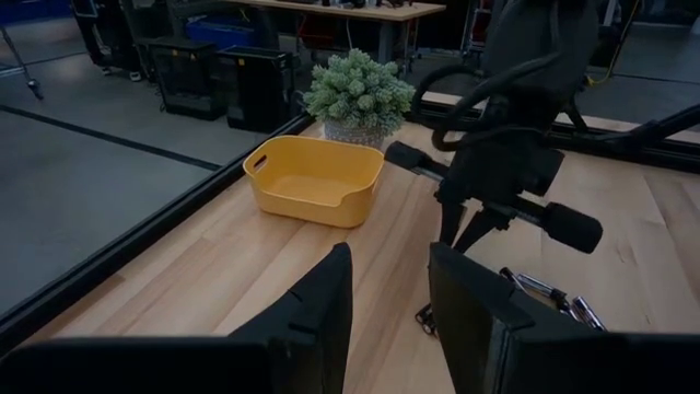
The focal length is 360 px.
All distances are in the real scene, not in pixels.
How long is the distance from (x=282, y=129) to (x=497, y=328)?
55.9cm

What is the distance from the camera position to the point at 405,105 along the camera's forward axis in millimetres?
492

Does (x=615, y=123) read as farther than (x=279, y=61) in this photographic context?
No

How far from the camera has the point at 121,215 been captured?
1.76 metres

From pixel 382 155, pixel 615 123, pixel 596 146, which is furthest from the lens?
pixel 615 123

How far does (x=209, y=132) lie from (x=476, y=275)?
2.72 metres

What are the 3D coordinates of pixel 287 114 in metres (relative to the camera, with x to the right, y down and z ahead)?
(-0.459, -0.604, 2.498)

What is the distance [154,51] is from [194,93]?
0.40 m

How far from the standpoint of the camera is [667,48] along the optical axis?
4.19 m

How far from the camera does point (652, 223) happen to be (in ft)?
1.39

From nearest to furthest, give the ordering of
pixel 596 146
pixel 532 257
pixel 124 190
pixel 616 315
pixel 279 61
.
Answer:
pixel 616 315, pixel 532 257, pixel 596 146, pixel 124 190, pixel 279 61

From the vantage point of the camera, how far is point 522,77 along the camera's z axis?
22.1 cm

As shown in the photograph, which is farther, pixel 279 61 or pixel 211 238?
pixel 279 61

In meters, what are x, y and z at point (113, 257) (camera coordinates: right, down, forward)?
(-0.234, 0.057, 0.344)

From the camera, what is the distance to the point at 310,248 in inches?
14.93

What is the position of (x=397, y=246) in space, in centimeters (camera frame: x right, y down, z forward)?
(4.9, 5.1, 38.4)

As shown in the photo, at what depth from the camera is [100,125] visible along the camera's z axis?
2627mm

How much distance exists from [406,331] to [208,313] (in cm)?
17.3

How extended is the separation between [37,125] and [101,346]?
351.6 cm

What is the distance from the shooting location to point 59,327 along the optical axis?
11.62 inches

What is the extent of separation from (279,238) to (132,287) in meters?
0.15

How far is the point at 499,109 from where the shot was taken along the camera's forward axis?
265 millimetres

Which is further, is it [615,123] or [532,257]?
[615,123]
